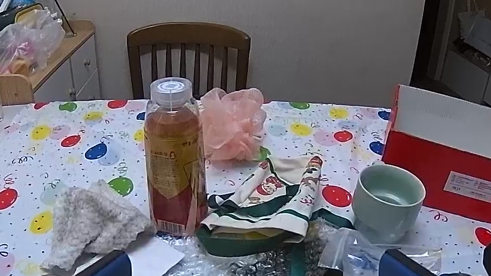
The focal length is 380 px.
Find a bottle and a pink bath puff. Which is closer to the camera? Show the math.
Bottle: pixel (174, 159), depth ≈ 40.0 cm
Pink bath puff: pixel (235, 123), depth ≈ 56.7 cm
Depths: 40.0 < 56.7
Closer: bottle
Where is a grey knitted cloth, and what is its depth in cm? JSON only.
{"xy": [94, 223], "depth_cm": 41.1}
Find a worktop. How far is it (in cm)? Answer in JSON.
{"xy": [20, 149], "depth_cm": 60.3}
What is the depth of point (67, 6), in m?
1.20
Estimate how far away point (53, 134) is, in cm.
65.2
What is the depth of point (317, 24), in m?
1.37
